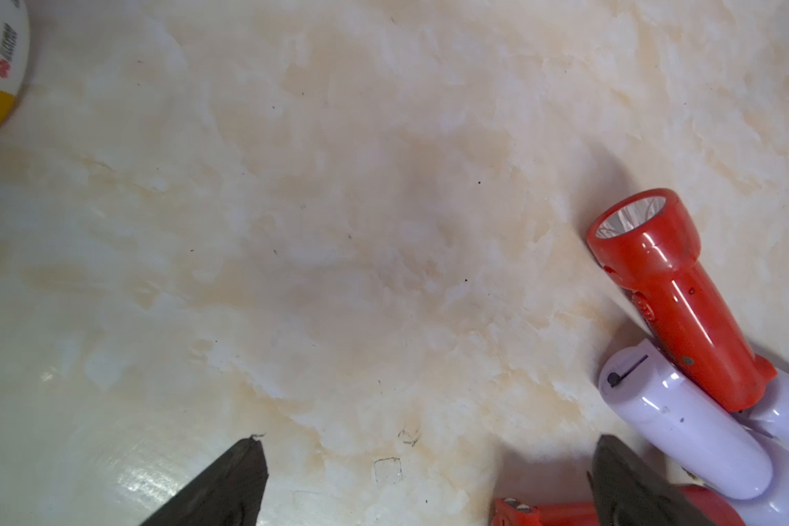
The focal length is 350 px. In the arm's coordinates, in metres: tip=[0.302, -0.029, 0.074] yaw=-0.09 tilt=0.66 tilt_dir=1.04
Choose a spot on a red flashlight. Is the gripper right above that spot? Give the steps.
Red flashlight: pixel (644, 242)
Going straight down, the gripper lands at: (377, 402)
Error right in the picture ≈ 0.120 m
Error up in the picture ≈ 0.067 m
Picture right, in the arm's axes = (cos(yaw), sin(yaw)) = (cos(-0.09), sin(-0.09)) = (0.996, -0.090)
Picture up, in the arm's axes = (-sin(yaw), cos(yaw)) = (0.090, 0.996)
Move = error right × picture right + error up × picture up = 0.120 × (0.996, -0.090) + 0.067 × (0.090, 0.996) = (0.126, 0.056) m
Goal = tip + move = (0.302, -0.029) + (0.126, 0.056) = (0.428, 0.027) m
Distance to move = √(0.126² + 0.056²) = 0.138 m
Lined up (within 0.02 m)? 0.138 ≥ 0.02, so no
